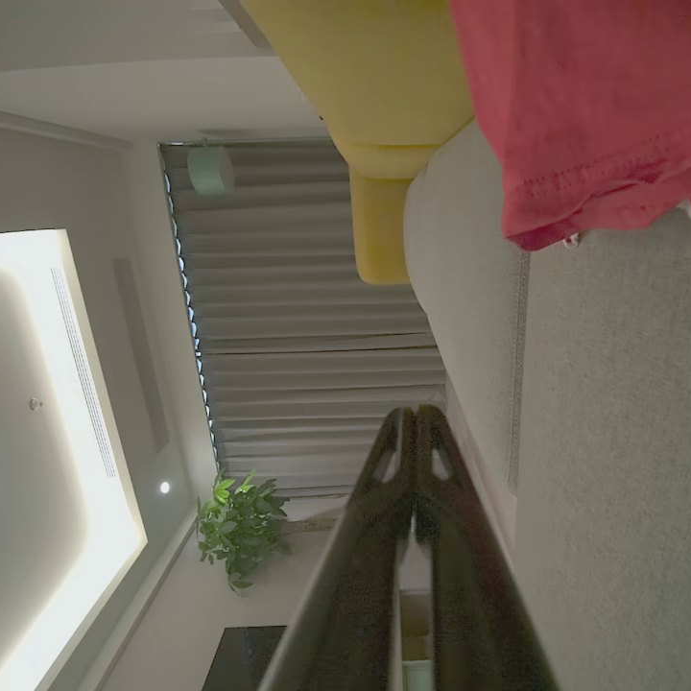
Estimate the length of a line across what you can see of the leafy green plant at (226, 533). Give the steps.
True size: about 57.6 cm
Edge pixels: (197, 536), (281, 530)
Apparent size = sqrt((281 - 197)^2 + (536 - 530)^2) = 84 px
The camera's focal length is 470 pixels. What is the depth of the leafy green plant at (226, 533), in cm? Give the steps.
Distance from the camera = focal length * true size / apparent size = 470 * 57.6 / 84 = 322.3 cm
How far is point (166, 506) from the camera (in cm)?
383.2
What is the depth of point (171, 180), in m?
3.33
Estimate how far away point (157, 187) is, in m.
3.29
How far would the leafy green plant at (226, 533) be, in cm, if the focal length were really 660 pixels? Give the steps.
Distance from the camera = focal length * true size / apparent size = 660 * 57.6 / 84 = 452.6 cm
